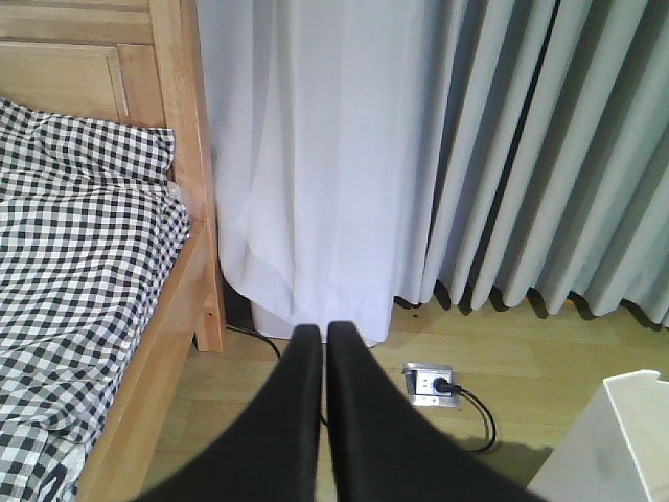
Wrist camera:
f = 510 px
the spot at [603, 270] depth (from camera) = 1408 millimeters
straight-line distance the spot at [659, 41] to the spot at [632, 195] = 401 millimeters
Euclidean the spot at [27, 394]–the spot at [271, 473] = 582 millimeters
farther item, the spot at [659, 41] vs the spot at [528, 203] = the spot at [528, 203]
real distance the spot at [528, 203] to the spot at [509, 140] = 218 millimeters
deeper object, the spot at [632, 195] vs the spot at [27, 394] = the spot at [632, 195]
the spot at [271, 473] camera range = 64 millimeters
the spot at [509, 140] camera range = 1161 millimeters
